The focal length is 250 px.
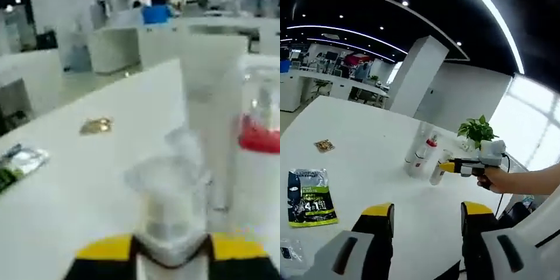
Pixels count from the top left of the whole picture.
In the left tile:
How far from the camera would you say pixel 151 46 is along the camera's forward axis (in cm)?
285.9

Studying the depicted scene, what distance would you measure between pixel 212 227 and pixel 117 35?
12.537 feet

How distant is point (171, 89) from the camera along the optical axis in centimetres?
62.5

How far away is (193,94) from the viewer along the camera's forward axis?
0.174 m

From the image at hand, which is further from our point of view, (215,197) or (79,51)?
(79,51)

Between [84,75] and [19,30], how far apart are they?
2435 millimetres

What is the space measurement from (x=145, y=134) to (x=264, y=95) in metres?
0.312

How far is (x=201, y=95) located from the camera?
16.8cm

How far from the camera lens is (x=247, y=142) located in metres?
0.144

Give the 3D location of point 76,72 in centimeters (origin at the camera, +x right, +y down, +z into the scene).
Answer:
(-120.2, -122.2, 432.3)

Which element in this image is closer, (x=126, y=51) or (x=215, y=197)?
(x=215, y=197)

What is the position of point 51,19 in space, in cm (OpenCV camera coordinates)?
(-174.2, -224.0, 403.4)

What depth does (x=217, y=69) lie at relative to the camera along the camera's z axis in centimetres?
15.2

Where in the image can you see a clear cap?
[171,194]

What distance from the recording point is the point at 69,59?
14.406ft

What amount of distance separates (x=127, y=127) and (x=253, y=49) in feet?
12.780

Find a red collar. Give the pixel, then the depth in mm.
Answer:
[265,137], 137 mm

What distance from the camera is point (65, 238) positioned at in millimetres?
258

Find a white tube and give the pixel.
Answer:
(258,190)

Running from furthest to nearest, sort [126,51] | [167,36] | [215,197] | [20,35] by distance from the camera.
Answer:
[20,35] → [126,51] → [167,36] → [215,197]
